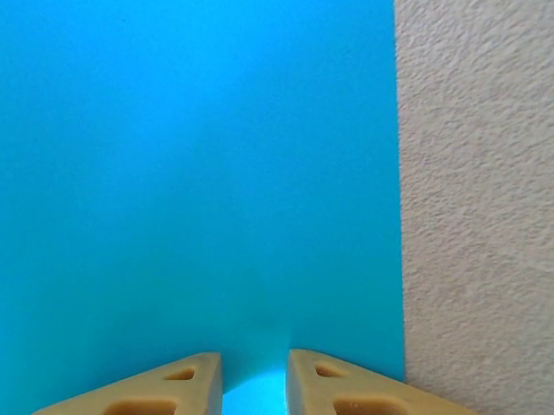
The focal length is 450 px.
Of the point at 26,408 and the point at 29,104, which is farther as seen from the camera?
the point at 26,408

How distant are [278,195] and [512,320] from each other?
0.129 ft

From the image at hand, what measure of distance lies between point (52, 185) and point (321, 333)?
0.06 m

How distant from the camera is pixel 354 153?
0.07 meters

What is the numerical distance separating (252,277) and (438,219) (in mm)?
33

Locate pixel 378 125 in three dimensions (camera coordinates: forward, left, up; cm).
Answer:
(6.4, -1.4, 1.2)

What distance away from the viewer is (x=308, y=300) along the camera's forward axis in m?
0.08

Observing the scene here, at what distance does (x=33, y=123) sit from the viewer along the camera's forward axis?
81 millimetres

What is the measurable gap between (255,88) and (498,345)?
0.05 m

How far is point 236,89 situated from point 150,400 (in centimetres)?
5.1

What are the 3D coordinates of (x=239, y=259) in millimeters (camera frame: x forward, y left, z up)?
(79, 7, -9)

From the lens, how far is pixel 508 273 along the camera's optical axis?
0.06 metres

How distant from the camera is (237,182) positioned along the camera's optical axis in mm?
74

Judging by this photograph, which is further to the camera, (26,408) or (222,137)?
(26,408)

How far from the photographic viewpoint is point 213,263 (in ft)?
0.27

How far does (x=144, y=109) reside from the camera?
0.244 ft

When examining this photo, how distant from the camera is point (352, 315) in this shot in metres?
0.08

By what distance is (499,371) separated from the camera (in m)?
0.07

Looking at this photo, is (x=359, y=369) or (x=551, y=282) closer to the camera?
(x=551, y=282)

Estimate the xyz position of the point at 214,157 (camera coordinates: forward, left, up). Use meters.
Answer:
(0.074, 0.010, 0.008)
